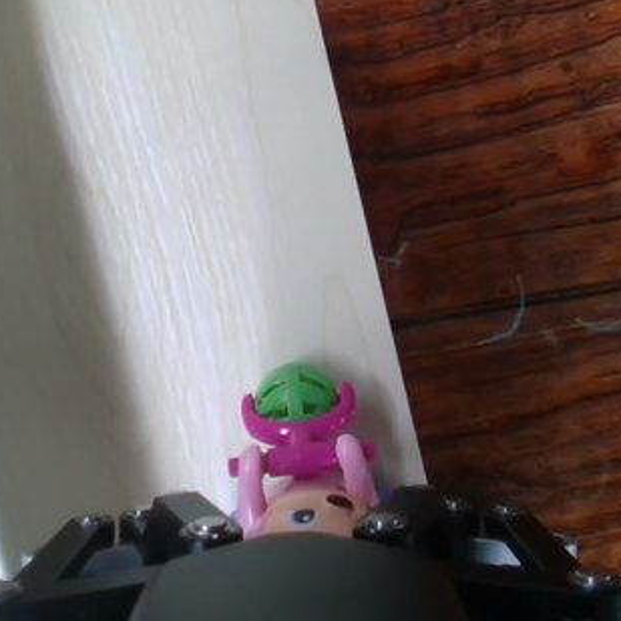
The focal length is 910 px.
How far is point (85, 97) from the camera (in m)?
0.294
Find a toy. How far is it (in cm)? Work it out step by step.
Location: (298, 419)
Edge pixels: (243, 451), (374, 449)
Size in the image = sqrt((374 - 243)^2 + (451 - 449)^2) = 131 px
Physical size ≈ 3.8 cm
Depth = focal length * physical size / size in the image = 910 * 3.8 / 131 = 26.4 cm
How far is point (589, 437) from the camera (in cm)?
57.9
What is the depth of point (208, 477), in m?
0.309
